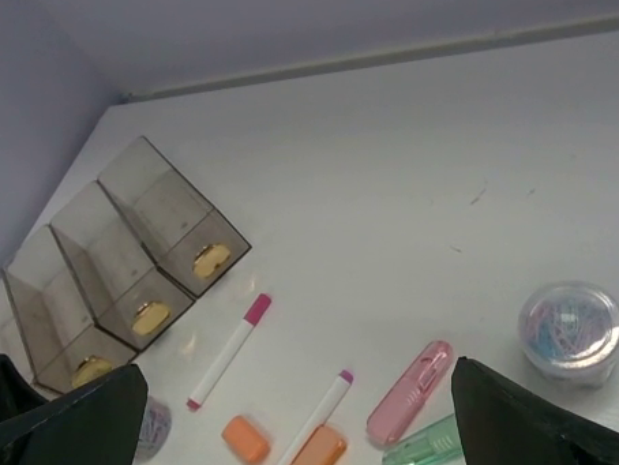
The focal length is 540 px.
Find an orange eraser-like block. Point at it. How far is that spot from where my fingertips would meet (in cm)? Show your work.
Where the fingertips would meet: at (297, 375), depth ~ 14.9 cm
Orange eraser-like block: at (242, 437), depth ~ 42.8 cm
Ahead = object depth - fingertip depth = 42.8 - 14.9 = 27.9 cm
Right of the fingertips ~ -5.4 cm
Down from the fingertips ~ 8.5 cm
Straight-line distance = sqrt(ahead**2 + right**2 + down**2) = sqrt(27.9**2 + (-5.4)**2 + 8.5**2) = 29.7 cm
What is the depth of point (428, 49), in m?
0.601
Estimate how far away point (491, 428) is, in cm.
11.8
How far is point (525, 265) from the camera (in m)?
0.405
